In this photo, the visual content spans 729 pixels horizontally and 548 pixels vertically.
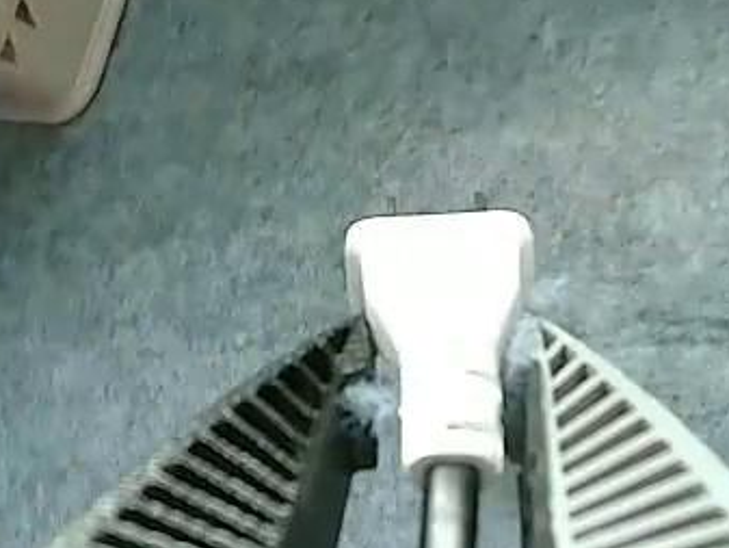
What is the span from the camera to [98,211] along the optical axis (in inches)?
13.15

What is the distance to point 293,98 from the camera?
0.293 m

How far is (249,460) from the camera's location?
0.104 m

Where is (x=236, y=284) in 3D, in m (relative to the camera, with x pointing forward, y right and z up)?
(0.285, -0.037, -0.003)

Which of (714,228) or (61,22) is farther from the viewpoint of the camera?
(61,22)

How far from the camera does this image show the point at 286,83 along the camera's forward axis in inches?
11.67

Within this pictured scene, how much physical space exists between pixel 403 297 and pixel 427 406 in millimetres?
16

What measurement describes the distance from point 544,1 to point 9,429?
0.707 feet

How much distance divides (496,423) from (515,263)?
0.073ft

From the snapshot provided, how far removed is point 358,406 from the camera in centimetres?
12.2

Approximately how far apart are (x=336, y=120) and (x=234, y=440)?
18.2cm

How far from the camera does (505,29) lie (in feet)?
0.828

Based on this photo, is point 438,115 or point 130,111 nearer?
point 438,115

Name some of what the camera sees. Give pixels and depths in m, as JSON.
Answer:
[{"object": "white plastic two-prong plug", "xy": [435, 299], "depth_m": 0.124}]

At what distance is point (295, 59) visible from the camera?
0.974ft

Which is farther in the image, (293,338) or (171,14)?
(171,14)

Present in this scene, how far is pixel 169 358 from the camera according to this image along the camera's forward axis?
293 mm

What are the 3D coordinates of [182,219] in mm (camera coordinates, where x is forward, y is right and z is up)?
(307, -56, 17)
